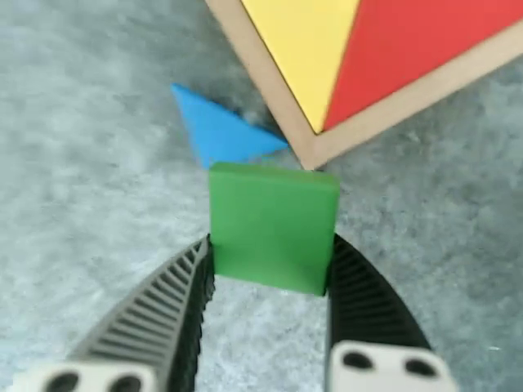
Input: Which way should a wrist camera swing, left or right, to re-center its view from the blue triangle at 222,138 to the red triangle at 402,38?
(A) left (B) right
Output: (B) right
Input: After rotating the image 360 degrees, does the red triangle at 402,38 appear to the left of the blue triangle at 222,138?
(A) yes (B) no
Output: (B) no
